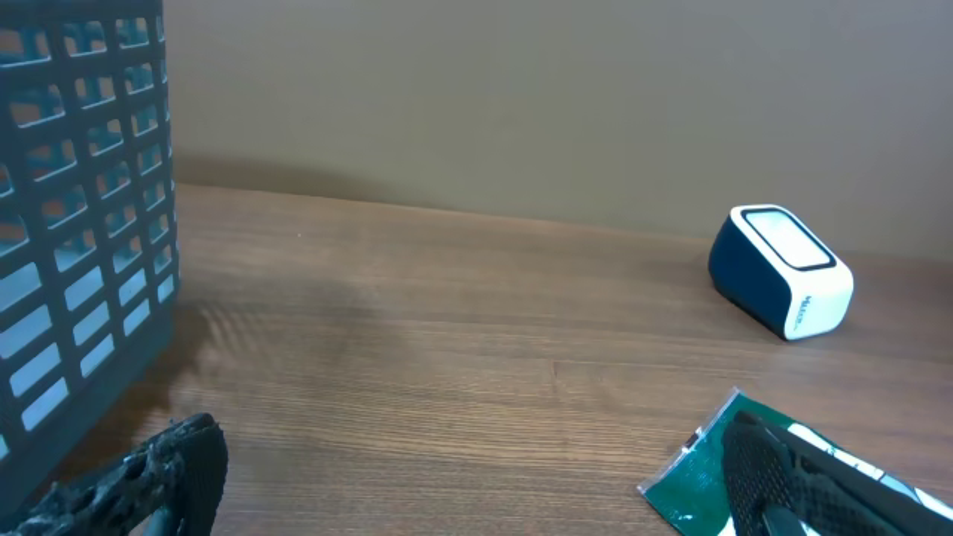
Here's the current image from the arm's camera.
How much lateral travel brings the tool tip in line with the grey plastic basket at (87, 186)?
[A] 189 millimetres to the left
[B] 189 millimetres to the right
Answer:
A
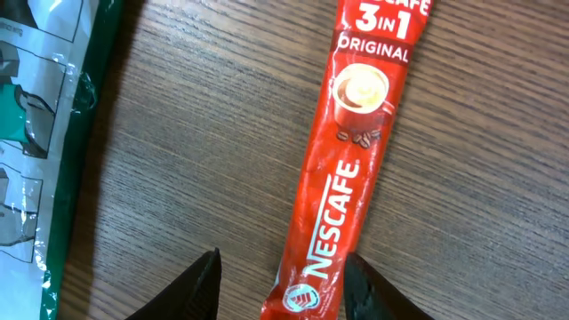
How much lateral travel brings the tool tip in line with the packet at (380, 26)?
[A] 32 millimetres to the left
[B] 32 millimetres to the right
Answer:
B
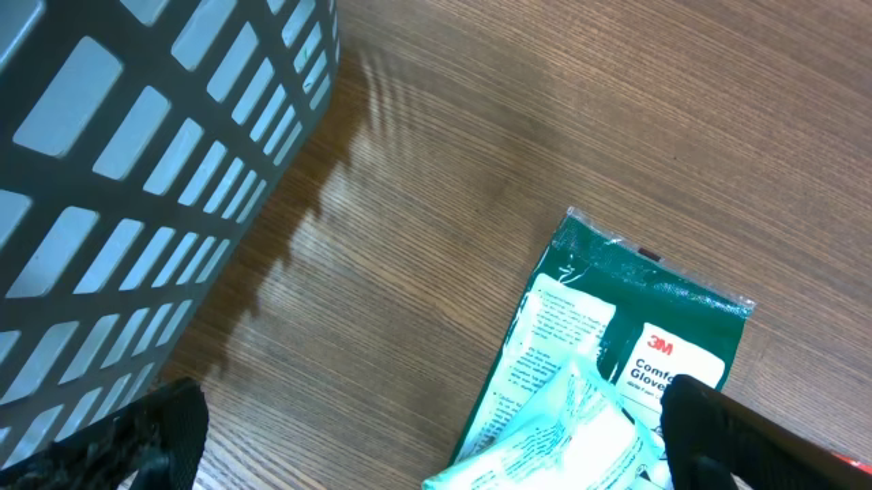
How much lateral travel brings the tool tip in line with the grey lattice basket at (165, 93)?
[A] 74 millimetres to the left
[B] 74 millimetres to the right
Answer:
A
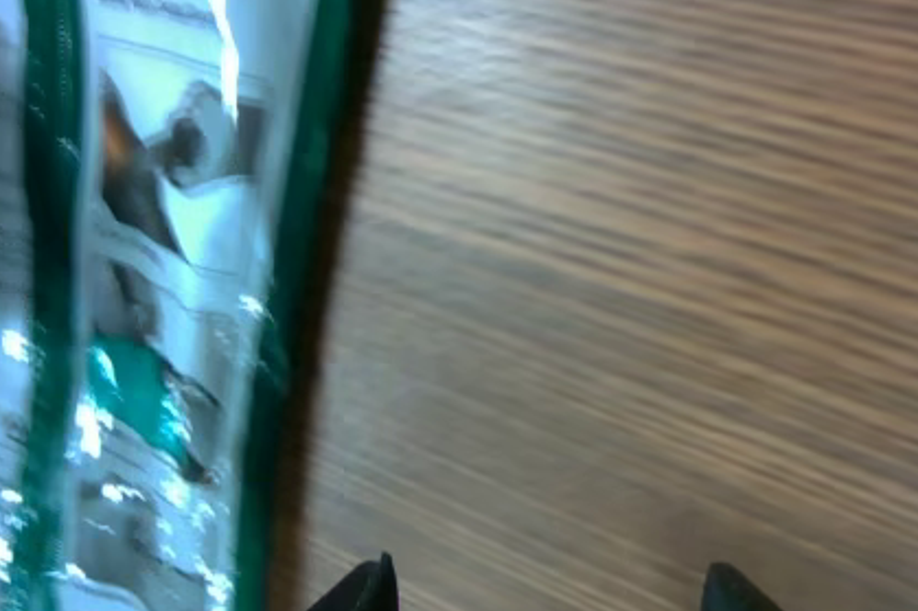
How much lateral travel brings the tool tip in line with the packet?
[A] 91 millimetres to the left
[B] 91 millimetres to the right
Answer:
A
